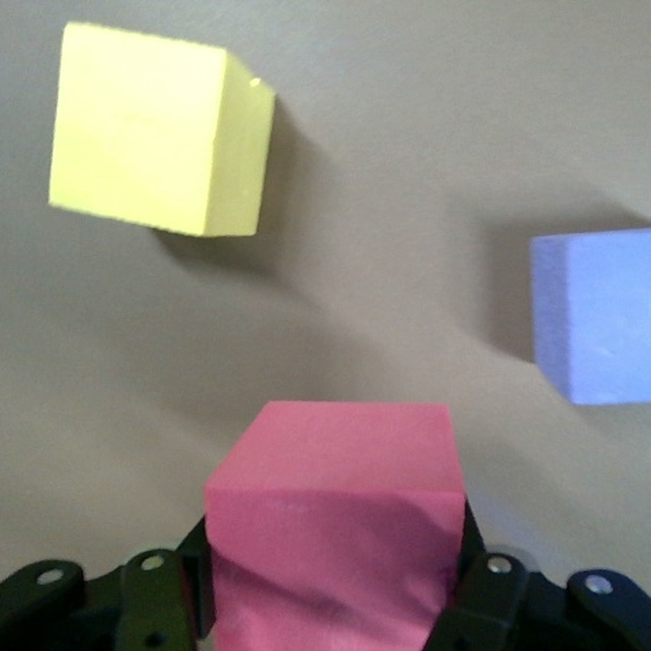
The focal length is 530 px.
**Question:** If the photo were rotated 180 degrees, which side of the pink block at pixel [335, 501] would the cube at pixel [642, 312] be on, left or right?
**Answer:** left

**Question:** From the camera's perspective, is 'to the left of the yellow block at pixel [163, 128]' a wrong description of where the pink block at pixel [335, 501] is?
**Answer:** yes

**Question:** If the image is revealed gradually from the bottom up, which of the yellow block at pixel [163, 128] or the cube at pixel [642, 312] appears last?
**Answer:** the yellow block

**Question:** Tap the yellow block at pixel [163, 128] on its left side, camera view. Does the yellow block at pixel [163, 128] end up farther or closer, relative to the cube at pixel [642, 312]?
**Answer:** closer

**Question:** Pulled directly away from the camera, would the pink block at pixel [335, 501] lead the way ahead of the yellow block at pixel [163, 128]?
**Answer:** no

